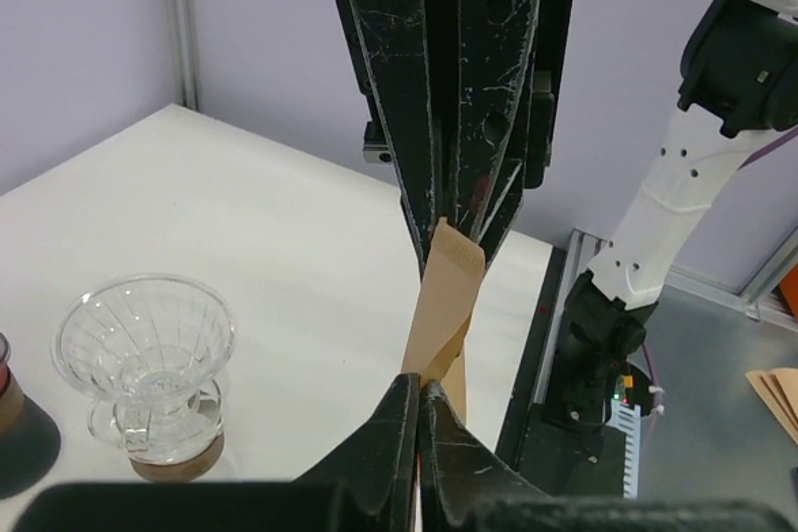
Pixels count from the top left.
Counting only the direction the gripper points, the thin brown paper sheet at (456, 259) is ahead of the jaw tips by 41 mm.
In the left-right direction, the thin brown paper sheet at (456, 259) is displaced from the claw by 12 mm to the right.
